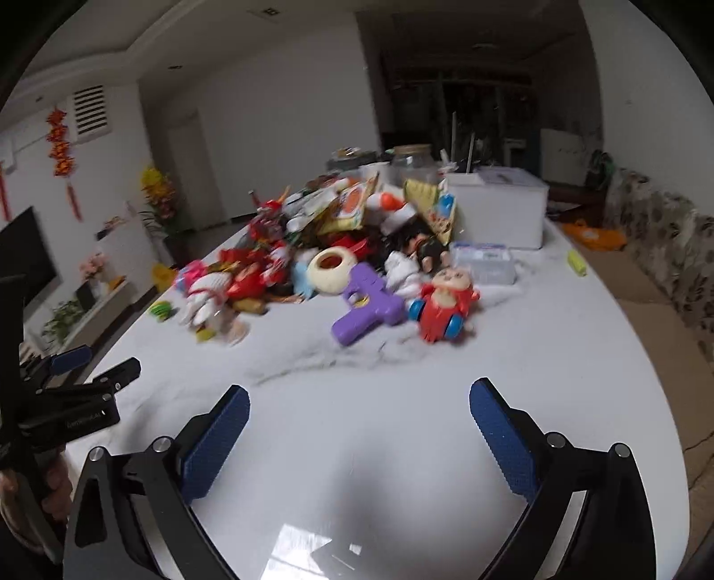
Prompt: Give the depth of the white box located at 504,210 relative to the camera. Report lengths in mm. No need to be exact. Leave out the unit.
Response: 345

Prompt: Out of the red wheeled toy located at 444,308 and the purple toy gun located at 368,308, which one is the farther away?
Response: purple toy gun

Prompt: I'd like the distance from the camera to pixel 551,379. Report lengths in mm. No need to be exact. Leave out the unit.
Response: 192

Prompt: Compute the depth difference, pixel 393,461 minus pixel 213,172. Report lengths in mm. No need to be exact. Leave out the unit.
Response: -2929

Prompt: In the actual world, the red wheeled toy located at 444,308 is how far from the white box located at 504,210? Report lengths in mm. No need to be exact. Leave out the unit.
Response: 234

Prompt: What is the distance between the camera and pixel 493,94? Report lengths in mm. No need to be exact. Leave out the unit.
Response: 3334

